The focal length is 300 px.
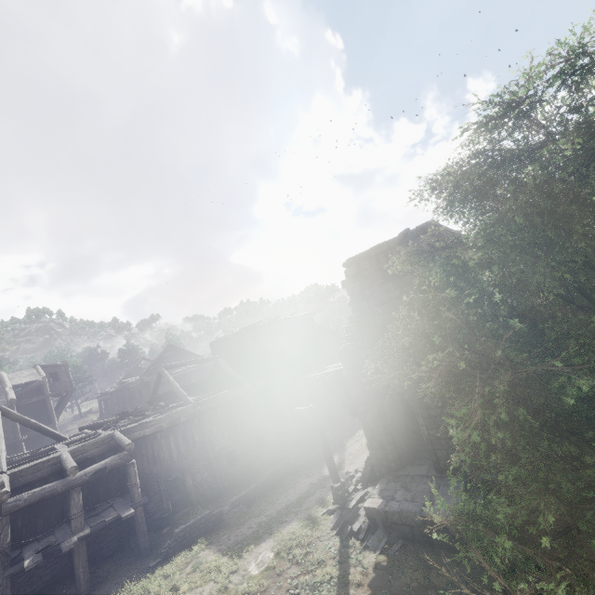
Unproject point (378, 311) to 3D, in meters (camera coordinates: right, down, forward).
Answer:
(3.55, 0.63, 12.99)

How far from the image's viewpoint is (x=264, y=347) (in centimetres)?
2591

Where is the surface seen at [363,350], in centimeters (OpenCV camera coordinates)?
(300, 240, 1362)

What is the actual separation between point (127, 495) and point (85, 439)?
474 centimetres

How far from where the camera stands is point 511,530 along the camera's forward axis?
3.02 m

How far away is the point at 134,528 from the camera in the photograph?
610 inches

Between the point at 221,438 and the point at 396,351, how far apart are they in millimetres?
17337

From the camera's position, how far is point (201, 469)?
60.8ft

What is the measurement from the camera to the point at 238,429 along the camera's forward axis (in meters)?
20.9

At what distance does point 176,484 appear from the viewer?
21438mm

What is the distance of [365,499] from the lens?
41.5ft

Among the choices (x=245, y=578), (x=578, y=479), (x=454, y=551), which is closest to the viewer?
(x=578, y=479)

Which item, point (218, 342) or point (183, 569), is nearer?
point (183, 569)

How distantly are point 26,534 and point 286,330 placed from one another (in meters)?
21.6

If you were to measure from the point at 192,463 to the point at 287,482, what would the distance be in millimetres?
5997

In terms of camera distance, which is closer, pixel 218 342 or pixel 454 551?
pixel 454 551

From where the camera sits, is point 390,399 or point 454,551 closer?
point 454,551

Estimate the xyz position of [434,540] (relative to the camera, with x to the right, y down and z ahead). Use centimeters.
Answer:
(467, 828, 1013)

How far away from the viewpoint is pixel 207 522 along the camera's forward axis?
14711 mm

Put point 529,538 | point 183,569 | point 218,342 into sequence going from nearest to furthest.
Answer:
point 529,538
point 183,569
point 218,342

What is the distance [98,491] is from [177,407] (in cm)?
662

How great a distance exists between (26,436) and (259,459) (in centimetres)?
1907

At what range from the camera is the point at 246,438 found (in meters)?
21.2
